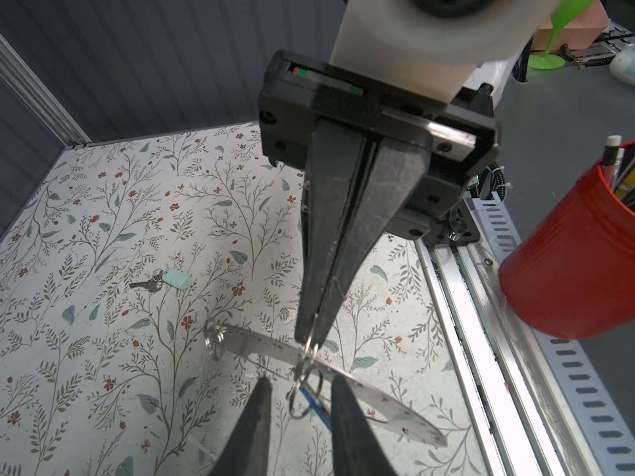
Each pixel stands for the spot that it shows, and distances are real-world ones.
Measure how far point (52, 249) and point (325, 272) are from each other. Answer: roughly 56.1 cm
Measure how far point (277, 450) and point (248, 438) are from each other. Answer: roughly 25.2 cm
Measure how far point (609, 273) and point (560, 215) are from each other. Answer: roughly 5.5 cm
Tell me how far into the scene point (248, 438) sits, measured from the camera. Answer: roughly 6.6 cm
